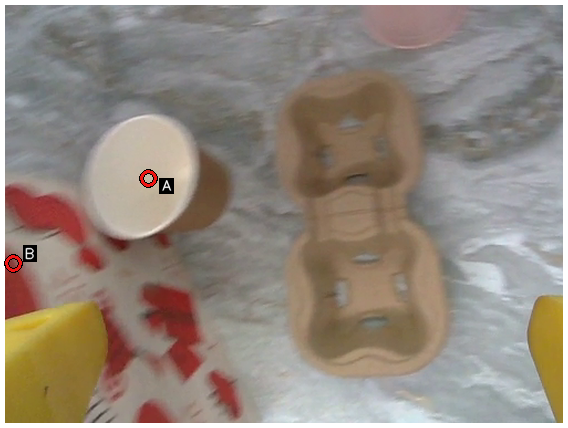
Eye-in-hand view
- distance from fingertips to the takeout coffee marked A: 30.2 cm.
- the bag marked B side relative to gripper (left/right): Left.
